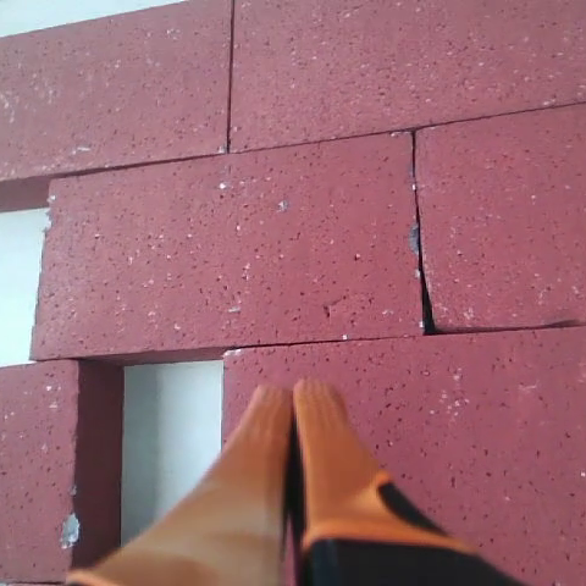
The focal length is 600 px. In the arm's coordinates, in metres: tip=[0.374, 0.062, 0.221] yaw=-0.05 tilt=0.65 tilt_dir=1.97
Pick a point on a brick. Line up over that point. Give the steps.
Brick: at (16, 444)
Where the gripper would land: (410, 415)
Error right in the picture ≈ -0.229 m
Error up in the picture ≈ -0.019 m
Picture right, in the arm's axes = (cos(yaw), sin(yaw)) = (cos(-0.05), sin(-0.05)) = (0.999, -0.050)
Picture up, in the arm's axes = (-sin(yaw), cos(yaw)) = (0.050, 0.999)
Move = error right × picture right + error up × picture up = -0.229 × (0.999, -0.050) + (-0.019) × (0.050, 0.999) = (-0.230, -0.008) m
Goal = tip + move = (0.374, 0.062) + (-0.230, -0.008) = (0.144, 0.054) m
Length of the move = √((-0.230)² + (-0.008)²) = 0.230 m
Lined up before moving (within 0.02 m)? 0.230 ≥ 0.02, so no
